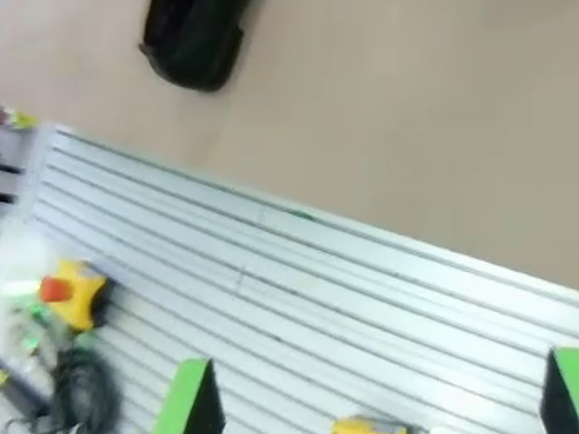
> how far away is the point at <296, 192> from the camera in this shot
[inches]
22.6 in
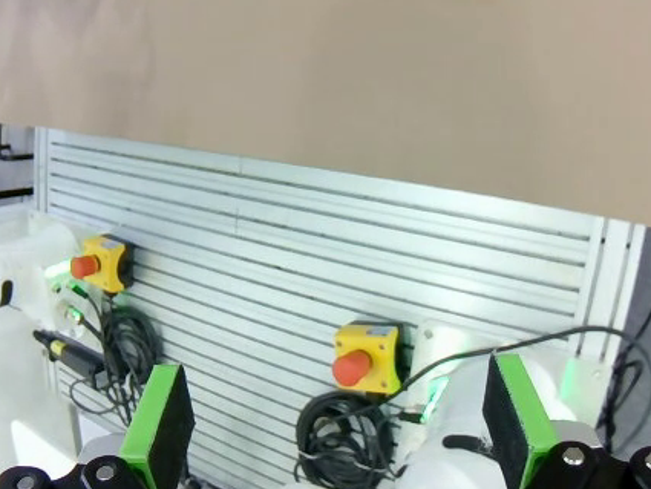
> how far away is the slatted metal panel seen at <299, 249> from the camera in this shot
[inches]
29.7 in
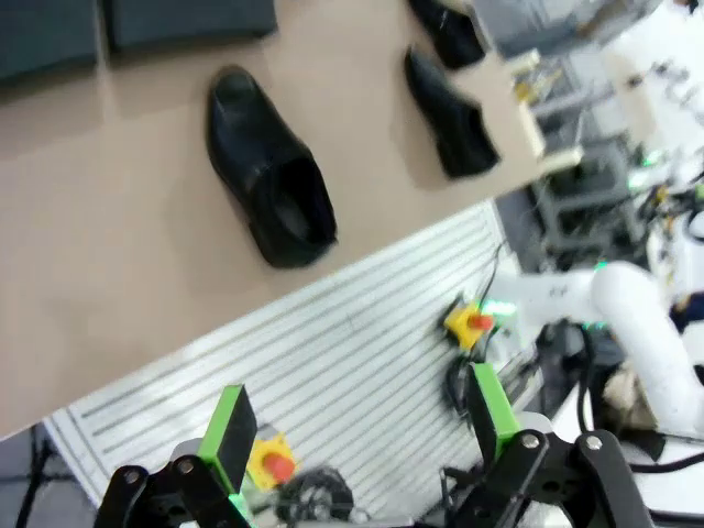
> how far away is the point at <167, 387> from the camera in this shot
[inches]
20.5 in
